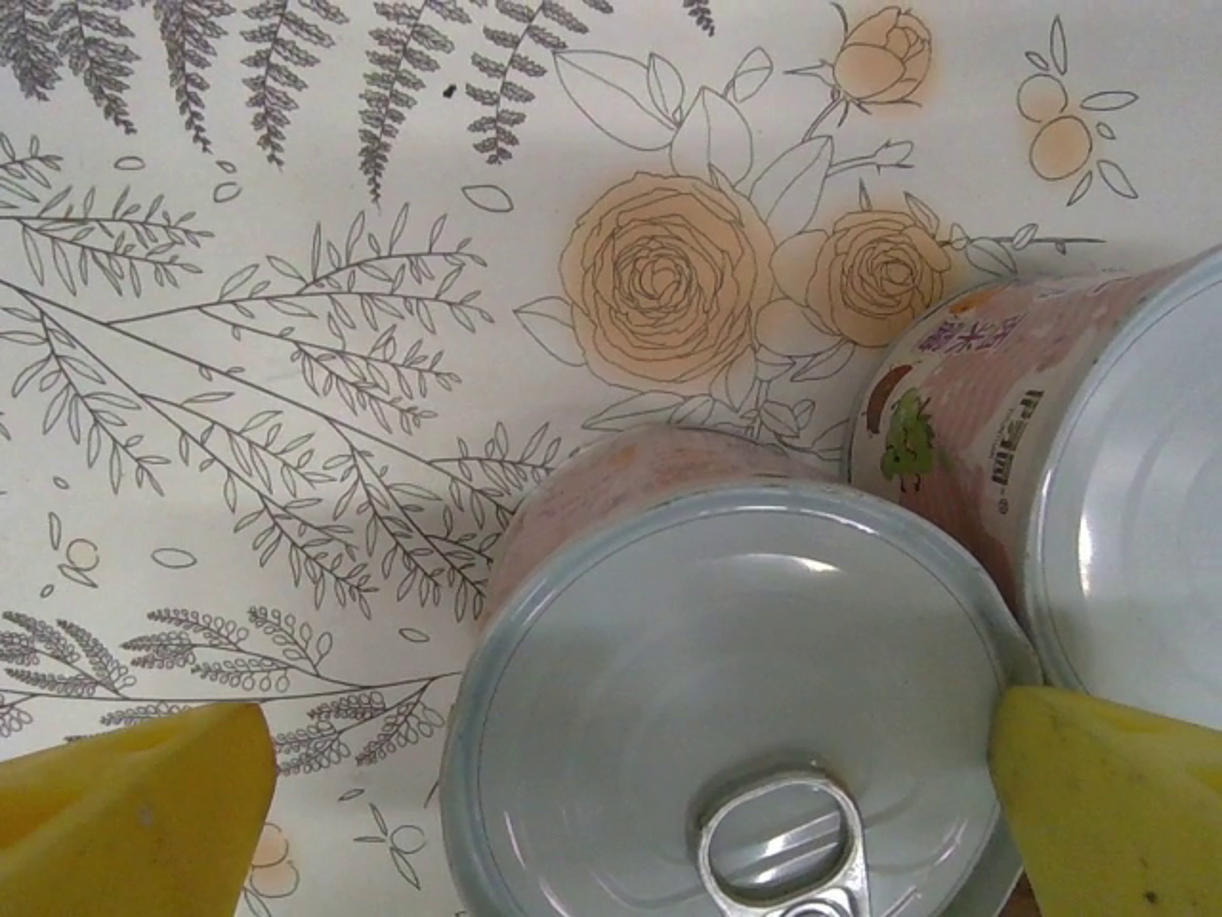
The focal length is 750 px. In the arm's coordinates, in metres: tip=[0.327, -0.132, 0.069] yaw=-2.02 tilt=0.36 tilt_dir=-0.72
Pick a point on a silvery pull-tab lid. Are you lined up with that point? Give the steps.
Silvery pull-tab lid: pixel (816, 877)
Spot straight below the gripper: (631, 732)
Gap right in the image ≈ 0.022 m
Gap up in the image ≈ -0.018 m
Image right, in the arm's axes = (cos(yaw), sin(yaw)) = (cos(-2.02), sin(-2.02)) = (-0.434, -0.901)
Image up, in the arm's axes = (-sin(yaw), cos(yaw)) = (0.901, -0.434)
Move = gap right * image right + gap up * image up = 0.022 * (-0.434, -0.901) + (-0.018) * (0.901, -0.434) = (-0.026, -0.012) m
Target = tip + move = (0.327, -0.132) + (-0.026, -0.012) = (0.301, -0.144) m
Distance to move = sqrt((-0.026)^2 + (-0.012)^2) = 0.029 m
Lined up (within 0.02 m)? 0.029 >= 0.02, so no
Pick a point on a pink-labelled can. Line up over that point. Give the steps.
Pink-labelled can: pixel (1041, 419)
Spot straight below the gripper: (631, 732)
Gap right in the image ≈ 0.051 m
Gap up in the image ≈ 0.038 m
Image right, in the arm's axes = (cos(yaw), sin(yaw)) = (cos(-2.02), sin(-2.02)) = (-0.434, -0.901)
Image up, in the arm's axes = (-sin(yaw), cos(yaw)) = (0.901, -0.434)
Move = gap right * image right + gap up * image up = 0.051 * (-0.434, -0.901) + 0.038 * (0.901, -0.434) = (0.012, -0.062) m
Target = tip + move = (0.327, -0.132) + (0.012, -0.062) = (0.339, -0.194) m
Distance to move = sqrt(0.012^2 + (-0.062)^2) = 0.063 m
Lined up before moving (within 0.02 m)? 0.063 >= 0.02, so no
